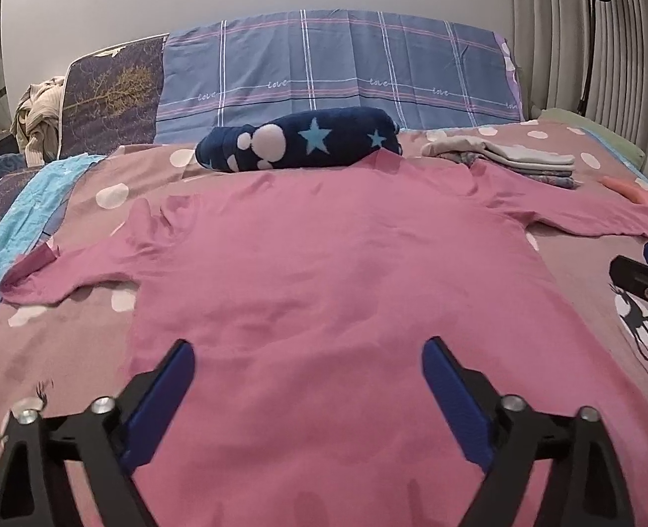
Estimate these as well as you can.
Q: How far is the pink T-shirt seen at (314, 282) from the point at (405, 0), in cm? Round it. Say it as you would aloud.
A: one hundred thirty-seven centimetres
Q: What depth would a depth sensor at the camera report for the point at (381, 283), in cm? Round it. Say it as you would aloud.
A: twenty-four centimetres
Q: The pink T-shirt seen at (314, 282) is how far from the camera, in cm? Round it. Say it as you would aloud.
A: twenty-five centimetres
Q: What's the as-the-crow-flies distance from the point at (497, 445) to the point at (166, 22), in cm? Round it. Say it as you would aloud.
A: one hundred forty-five centimetres
